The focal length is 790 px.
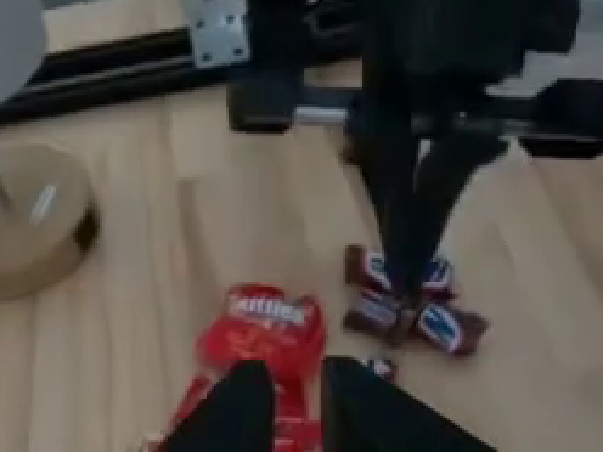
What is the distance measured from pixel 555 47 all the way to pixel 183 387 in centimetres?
31.7

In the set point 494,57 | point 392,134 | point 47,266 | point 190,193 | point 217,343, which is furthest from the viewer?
point 190,193

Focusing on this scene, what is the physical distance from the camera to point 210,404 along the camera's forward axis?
0.087 meters

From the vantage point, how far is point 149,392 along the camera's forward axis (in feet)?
1.701

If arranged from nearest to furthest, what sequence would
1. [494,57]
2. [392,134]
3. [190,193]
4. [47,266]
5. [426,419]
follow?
[426,419], [494,57], [392,134], [47,266], [190,193]

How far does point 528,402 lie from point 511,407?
0.011 metres

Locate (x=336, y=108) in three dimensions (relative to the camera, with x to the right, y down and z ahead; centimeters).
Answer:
(1.5, -5.5, 37.5)

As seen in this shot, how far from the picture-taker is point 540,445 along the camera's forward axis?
48.1 cm

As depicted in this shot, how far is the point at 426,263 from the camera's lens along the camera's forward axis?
1.223ft

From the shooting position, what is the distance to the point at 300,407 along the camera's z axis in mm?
474

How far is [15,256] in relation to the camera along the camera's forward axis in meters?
0.566

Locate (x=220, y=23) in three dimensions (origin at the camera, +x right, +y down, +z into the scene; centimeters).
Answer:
(-8.1, -19.5, 76.2)

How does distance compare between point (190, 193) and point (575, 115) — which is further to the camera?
point (190, 193)

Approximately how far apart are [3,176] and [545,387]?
17.14 inches

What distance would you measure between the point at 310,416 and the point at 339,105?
21.3 cm

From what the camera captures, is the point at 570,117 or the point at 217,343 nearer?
the point at 570,117

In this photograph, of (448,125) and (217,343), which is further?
(217,343)

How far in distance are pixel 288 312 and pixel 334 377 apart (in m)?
0.441

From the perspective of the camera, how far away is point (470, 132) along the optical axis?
36.0 centimetres

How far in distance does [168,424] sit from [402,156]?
0.217 meters

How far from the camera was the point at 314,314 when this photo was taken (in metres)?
0.542

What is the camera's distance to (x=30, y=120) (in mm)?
719

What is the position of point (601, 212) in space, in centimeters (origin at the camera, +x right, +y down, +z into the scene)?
(21.6, -0.9, 60.2)
